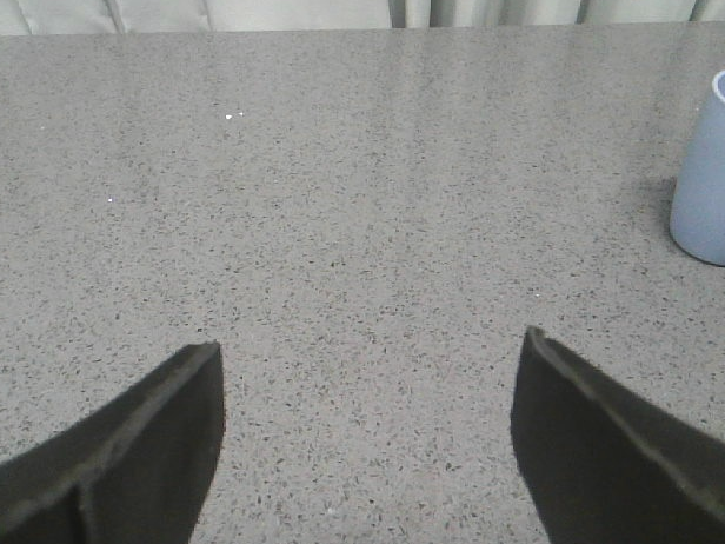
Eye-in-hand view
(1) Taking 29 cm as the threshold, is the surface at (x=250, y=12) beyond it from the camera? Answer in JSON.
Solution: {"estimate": true}
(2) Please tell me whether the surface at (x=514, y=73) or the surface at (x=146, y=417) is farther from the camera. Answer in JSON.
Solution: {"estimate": "surface at (x=514, y=73)"}
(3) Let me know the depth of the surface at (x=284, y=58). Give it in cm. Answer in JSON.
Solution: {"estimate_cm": 57.8}
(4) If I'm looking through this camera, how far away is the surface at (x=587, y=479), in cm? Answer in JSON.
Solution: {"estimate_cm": 8.8}
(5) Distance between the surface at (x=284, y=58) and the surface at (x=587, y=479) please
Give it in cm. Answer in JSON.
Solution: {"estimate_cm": 56.1}
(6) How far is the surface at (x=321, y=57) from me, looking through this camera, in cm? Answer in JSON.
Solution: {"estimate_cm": 58.0}
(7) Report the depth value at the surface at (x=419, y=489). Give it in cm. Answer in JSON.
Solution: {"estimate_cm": 26.7}
